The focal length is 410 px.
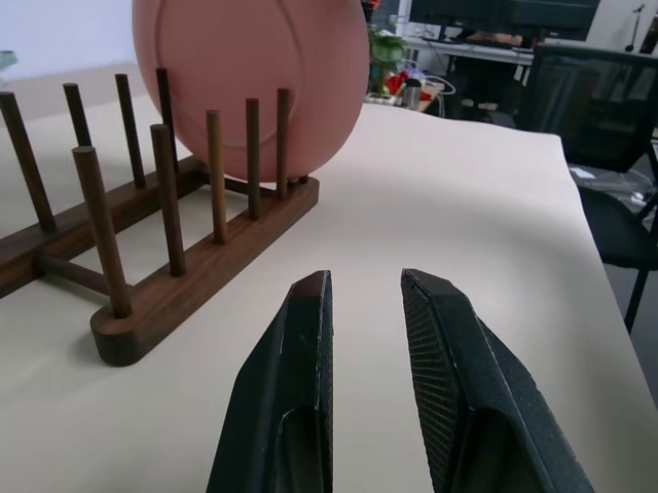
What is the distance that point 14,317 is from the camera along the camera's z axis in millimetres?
214

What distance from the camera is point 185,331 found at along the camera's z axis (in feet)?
0.71

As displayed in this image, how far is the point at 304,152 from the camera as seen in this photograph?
1.029ft

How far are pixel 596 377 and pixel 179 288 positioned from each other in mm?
230

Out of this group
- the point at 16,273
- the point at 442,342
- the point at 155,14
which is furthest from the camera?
the point at 155,14

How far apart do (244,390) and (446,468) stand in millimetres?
35

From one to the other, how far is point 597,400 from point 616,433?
0.062 feet

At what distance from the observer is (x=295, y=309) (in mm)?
78

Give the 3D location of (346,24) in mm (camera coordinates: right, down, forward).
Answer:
(11, -144, 261)

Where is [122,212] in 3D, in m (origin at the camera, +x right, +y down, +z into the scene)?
(-0.152, -0.025, 0.296)

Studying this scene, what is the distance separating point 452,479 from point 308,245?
24.0 cm

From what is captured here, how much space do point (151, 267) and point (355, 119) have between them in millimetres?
179

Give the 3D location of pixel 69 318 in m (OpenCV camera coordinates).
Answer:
(-0.141, 0.040, 0.217)

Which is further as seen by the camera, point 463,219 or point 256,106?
point 463,219

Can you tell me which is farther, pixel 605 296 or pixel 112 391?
pixel 605 296

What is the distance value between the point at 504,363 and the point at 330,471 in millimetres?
33

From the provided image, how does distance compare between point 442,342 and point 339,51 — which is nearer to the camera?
point 442,342

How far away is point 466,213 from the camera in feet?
1.20

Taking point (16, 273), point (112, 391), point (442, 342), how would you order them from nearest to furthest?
point (442, 342)
point (112, 391)
point (16, 273)

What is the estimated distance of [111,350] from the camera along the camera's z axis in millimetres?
191

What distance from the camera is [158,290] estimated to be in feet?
0.72

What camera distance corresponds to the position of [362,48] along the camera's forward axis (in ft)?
0.89

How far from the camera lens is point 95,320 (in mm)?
195
